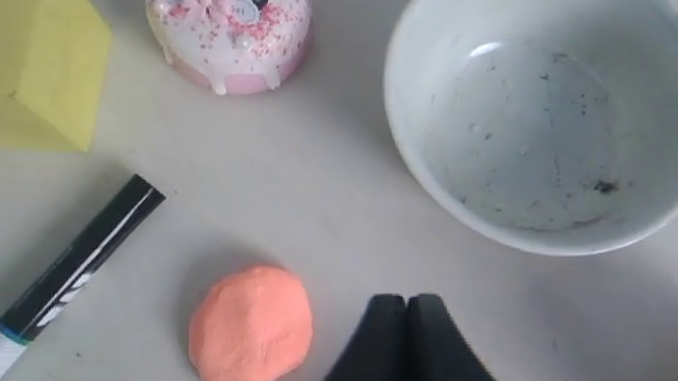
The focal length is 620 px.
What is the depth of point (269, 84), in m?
0.282
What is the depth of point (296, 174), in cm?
28.1
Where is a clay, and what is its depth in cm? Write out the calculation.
Position in the image: (252, 325)
Edge pixels: (217, 285), (283, 375)
Span in pixels = sqrt((283 - 217)^2 + (375 - 285)^2) = 112 px
True span ≈ 4.4 cm
Distance from the camera = focal length * true span / span in pixels = 620 * 4.4 / 112 = 24.4 cm
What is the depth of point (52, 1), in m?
0.243
